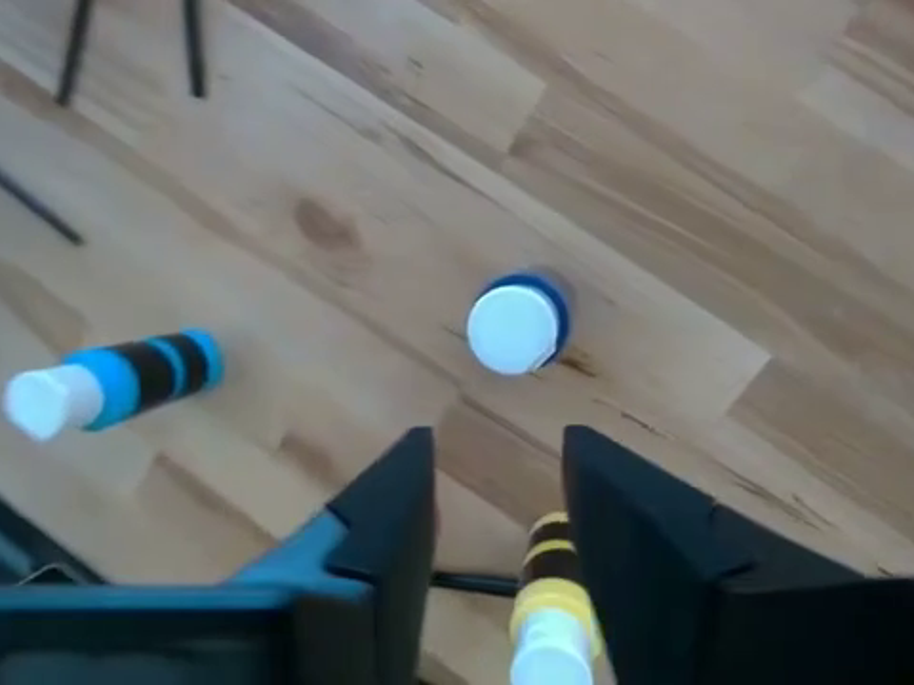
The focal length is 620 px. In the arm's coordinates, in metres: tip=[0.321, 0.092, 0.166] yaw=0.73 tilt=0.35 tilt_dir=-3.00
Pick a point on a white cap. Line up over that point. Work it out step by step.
White cap: pixel (54, 396)
Where the gripper would land: (589, 320)
Error right in the image ≈ -0.186 m
Error up in the image ≈ -0.022 m
Image right, in the arm's axes = (cos(yaw), sin(yaw)) = (cos(0.73), sin(0.73)) = (0.745, 0.667)
Image up, in the arm's axes = (-sin(yaw), cos(yaw)) = (-0.667, 0.745)
Move = error right × image right + error up × image up = -0.186 × (0.745, 0.667) + (-0.022) × (-0.667, 0.745) = (-0.124, -0.140) m
Target = tip + move = (0.321, 0.092) + (-0.124, -0.140) = (0.197, -0.048) m
Length of the move = √((-0.124)² + (-0.140)²) = 0.187 m
Lined up to begin with (within 0.02 m)? 0.187 ≥ 0.02, so no
